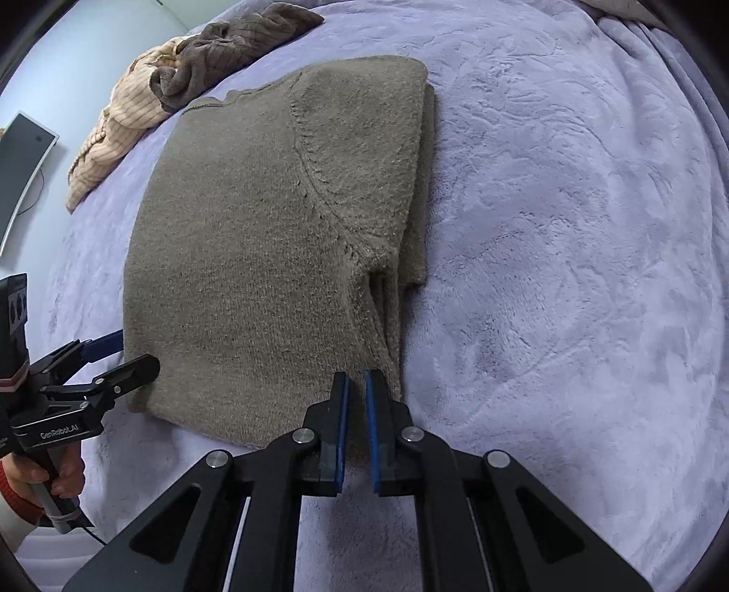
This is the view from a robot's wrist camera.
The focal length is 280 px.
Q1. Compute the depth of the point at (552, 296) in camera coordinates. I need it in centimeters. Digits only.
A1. 10

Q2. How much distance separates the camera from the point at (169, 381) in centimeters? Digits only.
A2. 15

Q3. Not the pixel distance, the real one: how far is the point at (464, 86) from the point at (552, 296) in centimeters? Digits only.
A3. 17

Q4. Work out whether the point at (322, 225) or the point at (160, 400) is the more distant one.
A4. point at (160, 400)

